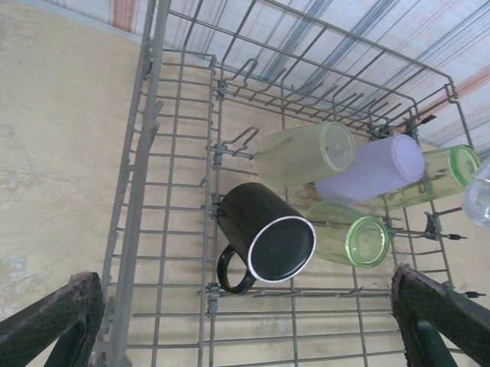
Measured from the camera, the closer of the dish rack seen at [201, 111] and the dark cup seen at [269, 235] is the dark cup.
The dark cup seen at [269, 235] measures 98 mm across.
